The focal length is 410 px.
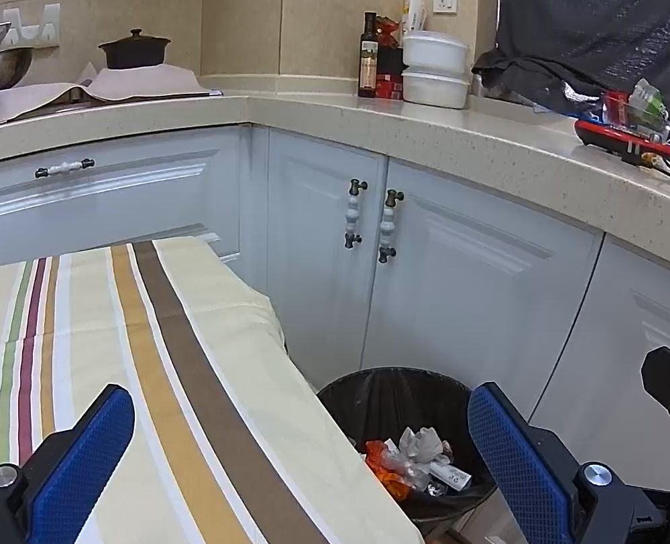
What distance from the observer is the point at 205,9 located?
1130 millimetres

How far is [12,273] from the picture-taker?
1.385 ft

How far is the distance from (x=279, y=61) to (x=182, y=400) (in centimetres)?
88.4

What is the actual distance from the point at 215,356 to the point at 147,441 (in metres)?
0.10

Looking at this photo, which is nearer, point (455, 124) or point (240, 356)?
point (240, 356)

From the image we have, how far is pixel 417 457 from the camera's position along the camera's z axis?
52.2 cm

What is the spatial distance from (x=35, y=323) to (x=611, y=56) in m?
1.21

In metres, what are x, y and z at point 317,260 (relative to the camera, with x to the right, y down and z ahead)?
(-0.034, -0.023, 0.814)

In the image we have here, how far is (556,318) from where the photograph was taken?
0.47 m

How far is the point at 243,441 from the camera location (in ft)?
0.85

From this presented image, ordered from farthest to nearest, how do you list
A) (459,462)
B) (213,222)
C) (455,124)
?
(213,222) > (459,462) > (455,124)

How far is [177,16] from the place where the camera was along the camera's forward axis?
110.7 cm

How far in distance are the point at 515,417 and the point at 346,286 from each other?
677 mm

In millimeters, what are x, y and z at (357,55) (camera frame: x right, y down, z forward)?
(71, -610, 1060)

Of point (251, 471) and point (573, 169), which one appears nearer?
point (251, 471)

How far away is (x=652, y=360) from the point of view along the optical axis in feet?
0.38

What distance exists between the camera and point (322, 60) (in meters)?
0.99

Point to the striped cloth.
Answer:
[33,376]
